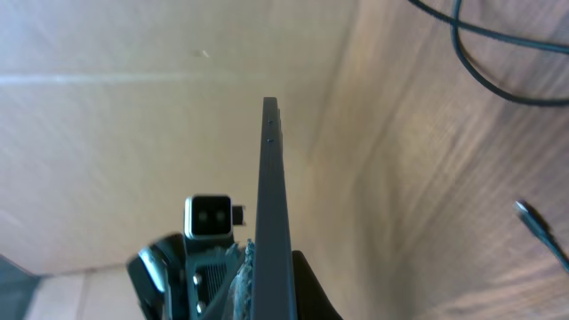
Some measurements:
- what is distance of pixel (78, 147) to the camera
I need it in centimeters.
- 51.6cm
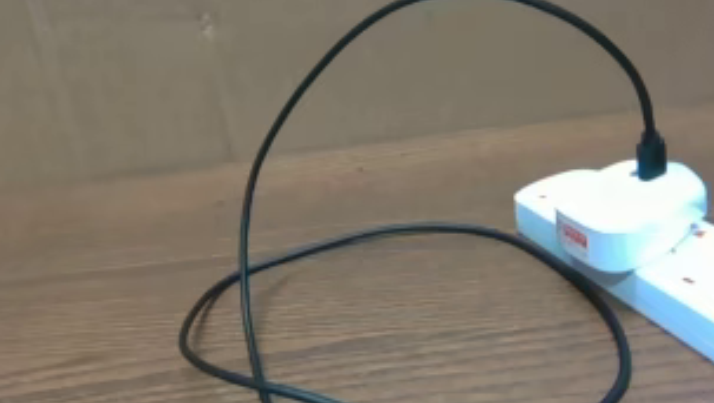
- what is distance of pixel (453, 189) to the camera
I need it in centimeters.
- 54.7cm
